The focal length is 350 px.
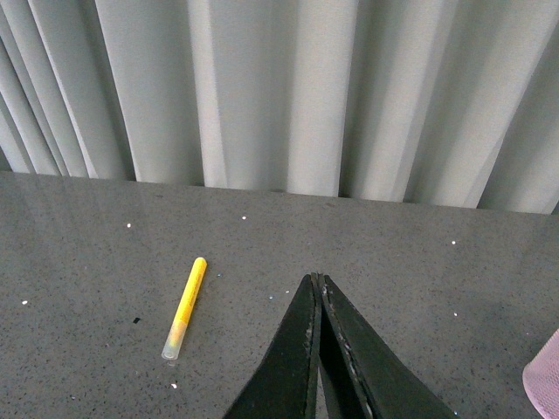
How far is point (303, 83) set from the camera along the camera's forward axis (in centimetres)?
50.8

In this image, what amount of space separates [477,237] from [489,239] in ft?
0.061

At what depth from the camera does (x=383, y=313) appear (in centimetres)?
39.6

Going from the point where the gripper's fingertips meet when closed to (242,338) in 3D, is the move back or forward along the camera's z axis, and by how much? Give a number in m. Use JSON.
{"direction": "forward", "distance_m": 0.258}

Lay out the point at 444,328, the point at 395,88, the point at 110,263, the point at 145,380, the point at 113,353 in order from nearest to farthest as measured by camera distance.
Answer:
the point at 145,380 < the point at 113,353 < the point at 444,328 < the point at 110,263 < the point at 395,88

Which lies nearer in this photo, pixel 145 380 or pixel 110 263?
pixel 145 380

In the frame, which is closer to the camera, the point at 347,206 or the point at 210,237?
the point at 210,237

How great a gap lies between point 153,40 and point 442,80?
1.391ft

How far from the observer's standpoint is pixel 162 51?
50.6cm

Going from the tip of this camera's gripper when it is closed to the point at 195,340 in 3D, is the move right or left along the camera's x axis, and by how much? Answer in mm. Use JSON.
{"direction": "left", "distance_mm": 95}

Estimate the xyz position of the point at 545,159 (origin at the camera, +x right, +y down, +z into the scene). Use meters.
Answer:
(0.419, -0.087, 0.544)

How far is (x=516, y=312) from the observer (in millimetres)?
407

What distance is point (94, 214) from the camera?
534 millimetres

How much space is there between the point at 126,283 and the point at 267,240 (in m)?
0.191

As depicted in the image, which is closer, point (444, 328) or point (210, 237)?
point (444, 328)

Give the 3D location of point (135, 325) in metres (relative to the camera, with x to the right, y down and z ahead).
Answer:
(-0.152, 0.117, 0.368)

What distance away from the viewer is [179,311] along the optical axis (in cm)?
37.3

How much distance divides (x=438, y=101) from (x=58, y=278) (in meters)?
0.583

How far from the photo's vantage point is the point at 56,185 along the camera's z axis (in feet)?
1.966

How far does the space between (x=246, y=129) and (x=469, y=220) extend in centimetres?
39.0

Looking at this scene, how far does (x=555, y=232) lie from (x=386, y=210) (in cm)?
26.4

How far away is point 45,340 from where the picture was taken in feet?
1.146

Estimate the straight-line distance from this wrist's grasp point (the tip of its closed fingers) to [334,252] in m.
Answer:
0.387

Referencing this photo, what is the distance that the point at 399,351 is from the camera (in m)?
0.356

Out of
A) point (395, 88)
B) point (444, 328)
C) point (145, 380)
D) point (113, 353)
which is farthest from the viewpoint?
point (395, 88)

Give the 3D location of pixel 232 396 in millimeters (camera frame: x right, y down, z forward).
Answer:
(-42, 162, 309)

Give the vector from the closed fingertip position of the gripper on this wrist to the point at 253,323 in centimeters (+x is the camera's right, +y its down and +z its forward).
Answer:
(-3.7, 9.6, 27.4)
